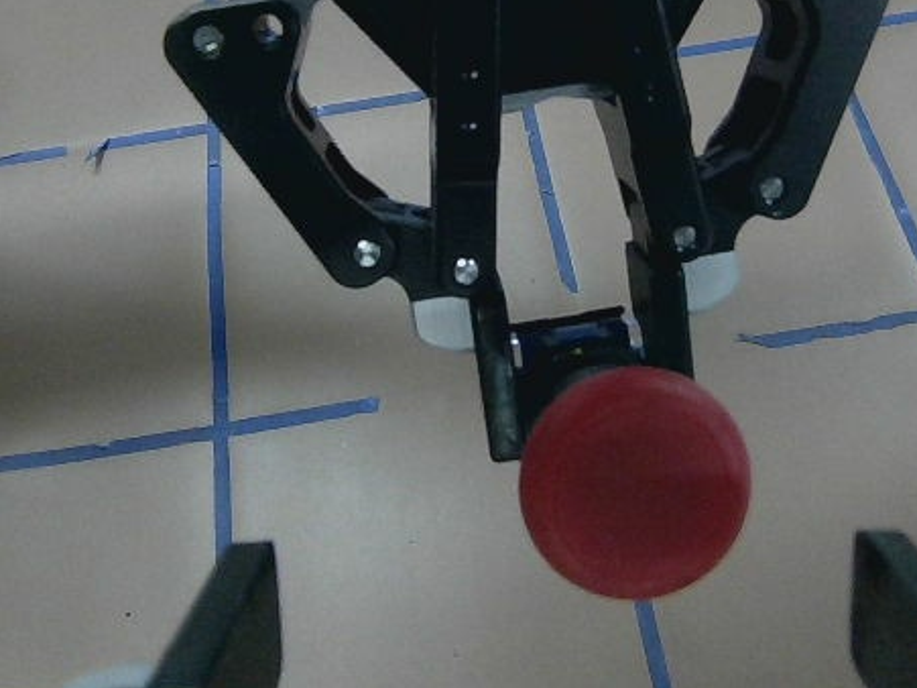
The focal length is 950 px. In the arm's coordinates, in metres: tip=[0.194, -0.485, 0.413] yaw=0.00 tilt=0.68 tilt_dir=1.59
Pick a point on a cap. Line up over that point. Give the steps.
Cap: at (633, 481)
Where the gripper would land: (558, 568)
Offset right in the picture ~ 0.013 m
Offset up in the picture ~ 0.011 m
Picture right, in the arm's axes = (cos(yaw), sin(yaw)) = (cos(0.00), sin(0.00)) = (1.000, 0.000)
Picture up, in the arm's axes = (-sin(yaw), cos(yaw)) = (0.000, 1.000)
Move = offset right * picture right + offset up * picture up = 0.013 * (1.000, 0.000) + 0.011 * (0.000, 1.000) = (0.013, 0.011) m
Target = tip + move = (0.194, -0.485) + (0.013, 0.011) = (0.207, -0.474) m
Distance to move = sqrt(0.013**2 + 0.011**2) = 0.017 m
Lined up to begin with (within 0.02 m)? 0.017 < 0.02, so yes
